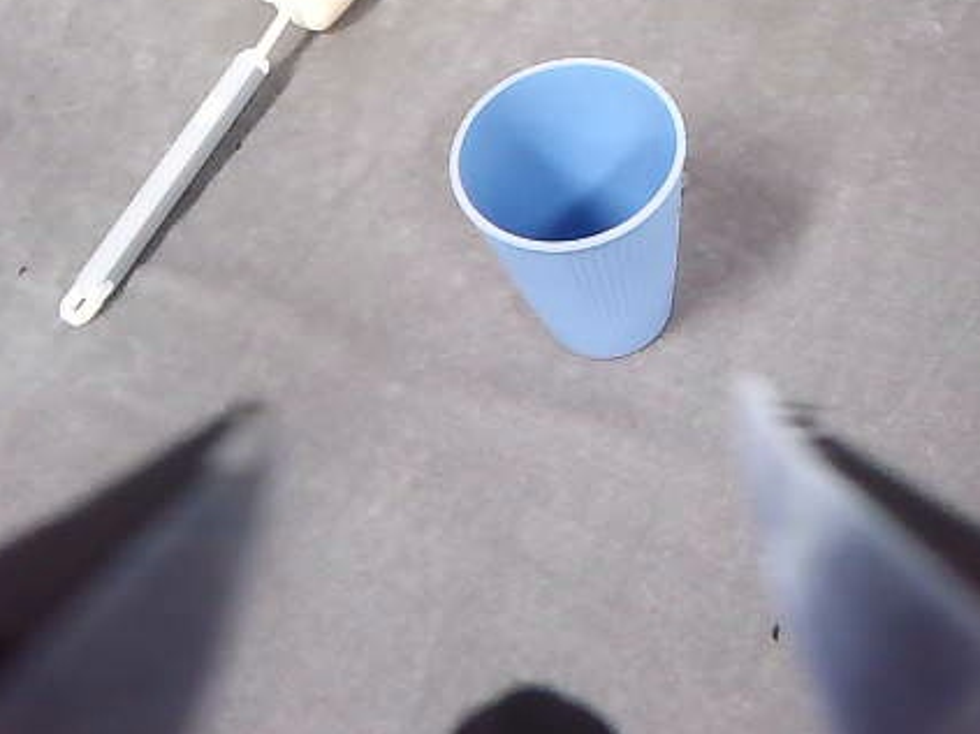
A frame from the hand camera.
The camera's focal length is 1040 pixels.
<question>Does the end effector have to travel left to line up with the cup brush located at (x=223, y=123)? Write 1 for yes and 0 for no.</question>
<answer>1</answer>
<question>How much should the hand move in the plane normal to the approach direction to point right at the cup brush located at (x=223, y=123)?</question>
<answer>14.8 centimeters to the left; 7.4 centimeters down</answer>
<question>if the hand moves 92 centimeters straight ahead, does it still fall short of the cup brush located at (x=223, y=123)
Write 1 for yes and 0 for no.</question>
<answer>0</answer>
